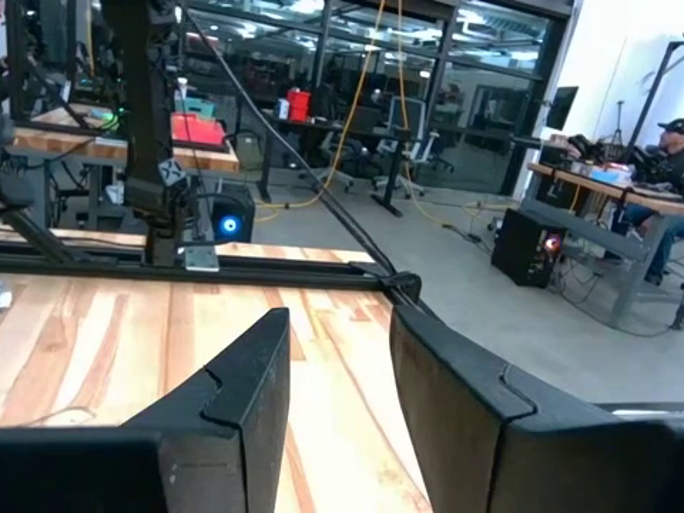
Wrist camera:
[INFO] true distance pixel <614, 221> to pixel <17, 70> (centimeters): 378
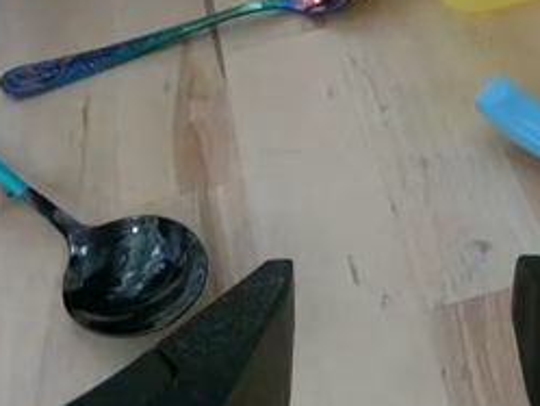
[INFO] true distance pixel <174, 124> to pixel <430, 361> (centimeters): 13
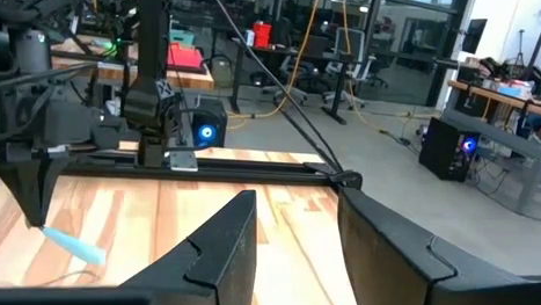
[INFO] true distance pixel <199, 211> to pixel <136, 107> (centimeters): 20
